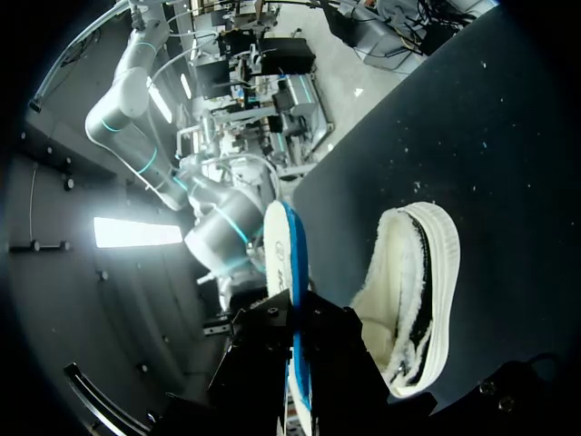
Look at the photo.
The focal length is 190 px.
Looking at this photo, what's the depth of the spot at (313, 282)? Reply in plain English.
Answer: 71.0cm or so.
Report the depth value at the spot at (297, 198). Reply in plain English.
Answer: Roughly 66.1cm.
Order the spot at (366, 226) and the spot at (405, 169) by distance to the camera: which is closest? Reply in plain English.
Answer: The spot at (405, 169) is closer.
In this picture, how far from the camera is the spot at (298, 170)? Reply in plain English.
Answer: The spot at (298, 170) sits about 135.2cm away.
